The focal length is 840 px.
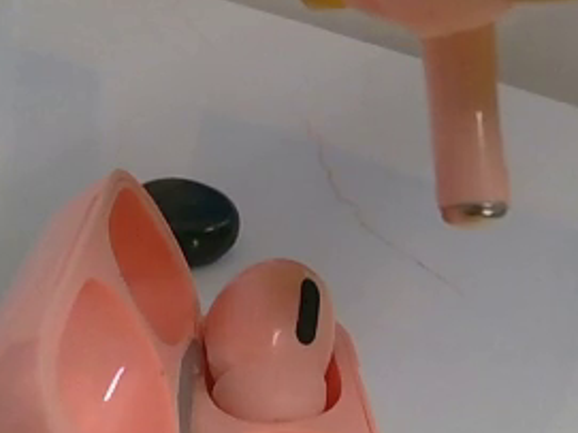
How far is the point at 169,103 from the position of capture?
492 mm

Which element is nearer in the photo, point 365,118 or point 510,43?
point 365,118

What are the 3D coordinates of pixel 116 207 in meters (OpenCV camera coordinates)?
(-0.018, -0.001, 0.088)

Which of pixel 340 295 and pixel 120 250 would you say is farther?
pixel 340 295

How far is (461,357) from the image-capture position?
331mm

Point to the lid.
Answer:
(73, 414)

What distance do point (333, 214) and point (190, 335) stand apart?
1.059ft

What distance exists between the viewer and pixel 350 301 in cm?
35.1

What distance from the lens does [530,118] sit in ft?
1.954

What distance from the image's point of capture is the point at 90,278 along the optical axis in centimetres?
7.3

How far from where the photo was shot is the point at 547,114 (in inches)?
24.10

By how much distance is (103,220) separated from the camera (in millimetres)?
82

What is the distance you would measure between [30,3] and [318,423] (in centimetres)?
57.5

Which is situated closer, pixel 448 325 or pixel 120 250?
pixel 120 250

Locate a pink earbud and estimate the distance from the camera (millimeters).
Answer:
(274, 340), 86 millimeters

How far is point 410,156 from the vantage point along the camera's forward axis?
49.3 cm

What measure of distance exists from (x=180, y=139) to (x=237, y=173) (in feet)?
0.143

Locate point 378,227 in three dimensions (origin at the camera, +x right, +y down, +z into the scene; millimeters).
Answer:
(44, 6, 412)
